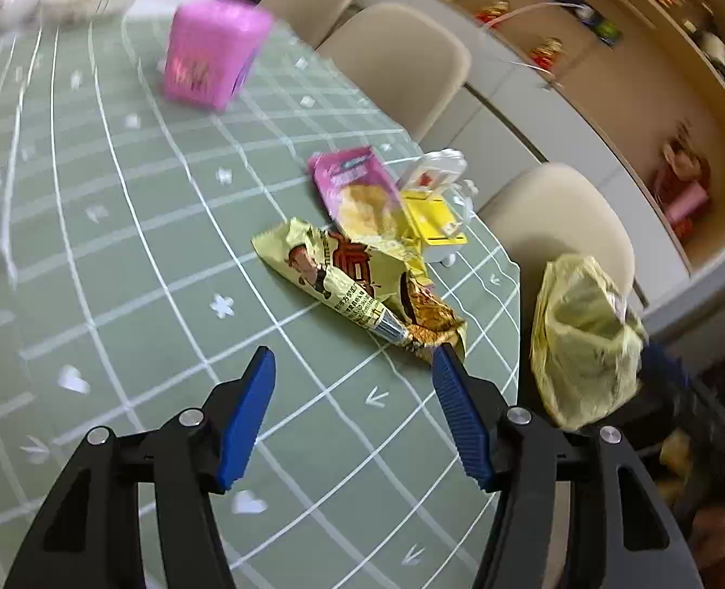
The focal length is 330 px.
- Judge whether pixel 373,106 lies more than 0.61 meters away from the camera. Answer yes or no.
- no
